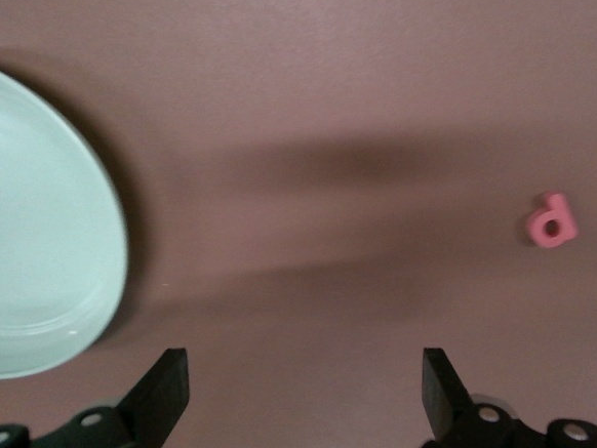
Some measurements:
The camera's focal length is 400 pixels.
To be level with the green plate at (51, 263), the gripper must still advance 8.6 centimeters.
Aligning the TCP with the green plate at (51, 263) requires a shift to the left.
